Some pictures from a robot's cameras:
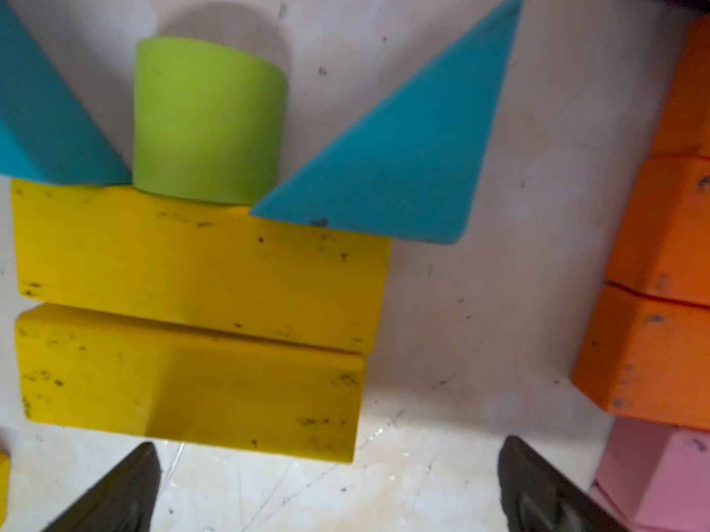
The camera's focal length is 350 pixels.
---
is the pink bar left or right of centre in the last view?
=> right
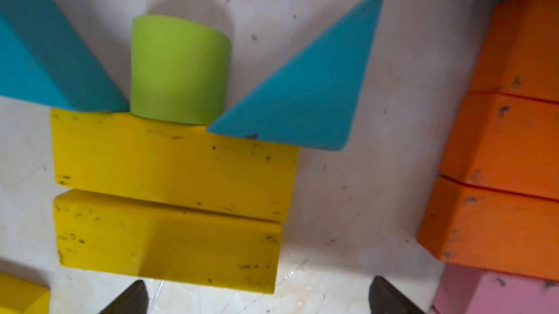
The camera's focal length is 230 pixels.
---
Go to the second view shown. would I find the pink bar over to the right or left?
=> right
